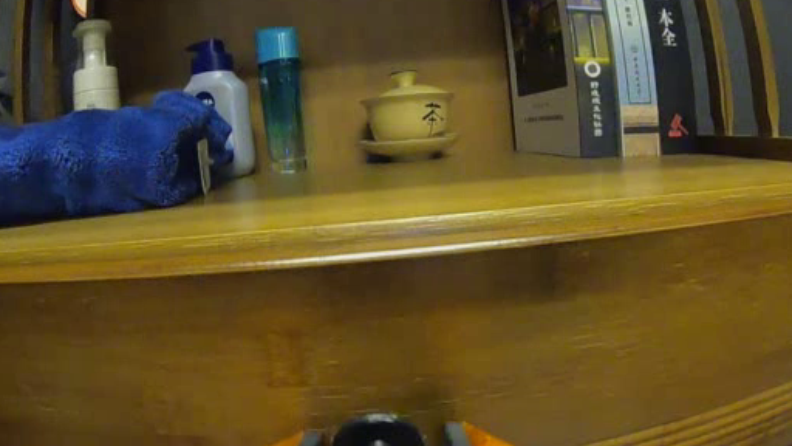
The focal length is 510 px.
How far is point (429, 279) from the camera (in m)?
0.14
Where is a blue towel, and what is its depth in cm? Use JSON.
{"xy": [88, 163], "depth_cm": 20.6}
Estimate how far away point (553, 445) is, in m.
0.15
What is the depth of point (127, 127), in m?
0.21
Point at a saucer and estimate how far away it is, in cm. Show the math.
Position in the image: (398, 147)
Opposite edges: (367, 151), (452, 143)
Size in the image = sqrt((452 - 367)^2 + (151 - 143)^2) = 85 px
Real size: about 7.3 cm
Depth = focal length * real size / size in the image = 510 * 7.3 / 85 = 43.8 cm
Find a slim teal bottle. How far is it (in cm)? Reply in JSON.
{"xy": [274, 39], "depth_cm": 38.8}
